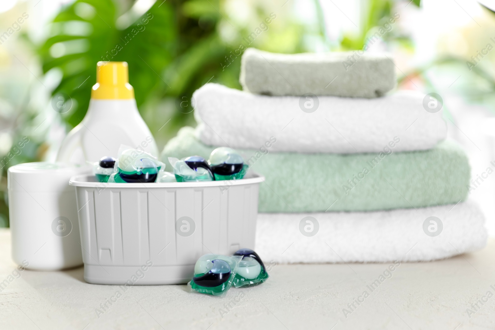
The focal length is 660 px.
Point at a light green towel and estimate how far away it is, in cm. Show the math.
Pixel: (339, 176)
Opposite edges: (166, 166), (468, 181)
Apparent size = √((468 − 166)² + (181 − 166)²) = 302 px
Physical size ≈ 32.8 cm
Distance = focal length × physical size ÷ apparent size = 660 × 32.8 ÷ 302 = 71.7 cm
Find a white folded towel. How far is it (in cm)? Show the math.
Pixel: (316, 125)
Opposite edges: (195, 117), (446, 129)
Apparent size = √((446 − 195)² + (129 − 117)²) = 251 px
Physical size ≈ 27.4 cm
Distance = focal length × physical size ÷ apparent size = 660 × 27.4 ÷ 251 = 72.0 cm
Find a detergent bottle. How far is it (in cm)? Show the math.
Pixel: (108, 119)
Opposite edges: (84, 163), (126, 62)
Apparent size = √((126 − 84)² + (163 − 62)²) = 109 px
Physical size ≈ 11.7 cm
Distance = focal length × physical size ÷ apparent size = 660 × 11.7 ÷ 109 = 70.8 cm
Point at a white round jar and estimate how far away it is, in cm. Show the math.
Pixel: (44, 215)
Opposite edges: (39, 163), (49, 269)
Apparent size = √((49 − 39)² + (269 − 163)²) = 106 px
Physical size ≈ 10.7 cm
Distance = focal length × physical size ÷ apparent size = 660 × 10.7 ÷ 106 = 66.6 cm
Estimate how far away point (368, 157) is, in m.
0.722
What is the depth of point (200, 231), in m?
0.620
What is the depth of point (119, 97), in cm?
70.9
